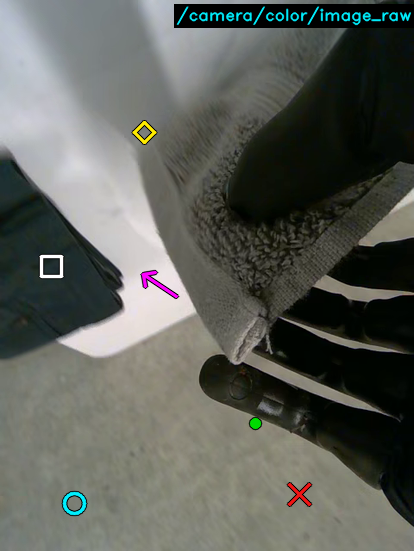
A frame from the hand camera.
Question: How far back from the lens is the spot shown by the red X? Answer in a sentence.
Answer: Relative to the camera, the spot shown by the red X sits at a depth of 57.2 cm.

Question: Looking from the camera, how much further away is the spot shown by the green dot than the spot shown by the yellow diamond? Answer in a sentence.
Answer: The extra depth of the spot shown by the green dot over the spot shown by the yellow diamond is 28.5 cm.

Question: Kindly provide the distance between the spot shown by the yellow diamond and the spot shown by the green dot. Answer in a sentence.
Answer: The spot shown by the yellow diamond and the spot shown by the green dot sit about 54.1 cm from each other.

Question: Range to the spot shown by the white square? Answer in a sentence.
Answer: The photo places the spot shown by the white square at a depth of 36.6 cm.

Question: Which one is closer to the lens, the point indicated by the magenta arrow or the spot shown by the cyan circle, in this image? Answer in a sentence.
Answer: For the point indicated by the magenta arrow versus the spot shown by the cyan circle, closer to the camera is the point indicated by the magenta arrow.

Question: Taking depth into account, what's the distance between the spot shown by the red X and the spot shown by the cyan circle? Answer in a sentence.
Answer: The spot shown by the cyan circle lies at a distance from the spot shown by the red X of about 42.6 cm.

